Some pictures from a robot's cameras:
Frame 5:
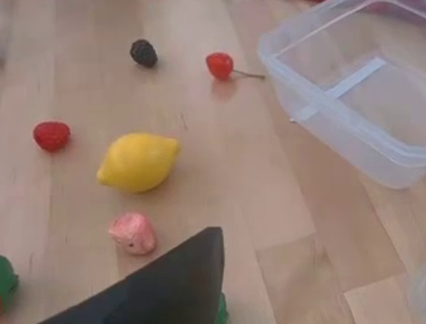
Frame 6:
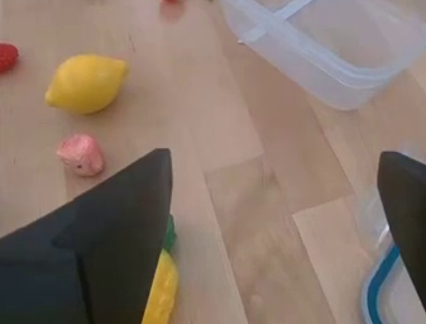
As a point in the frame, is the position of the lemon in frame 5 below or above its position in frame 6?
Below.
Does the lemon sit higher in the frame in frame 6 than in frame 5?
Yes.
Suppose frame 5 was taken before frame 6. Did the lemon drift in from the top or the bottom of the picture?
The bottom.
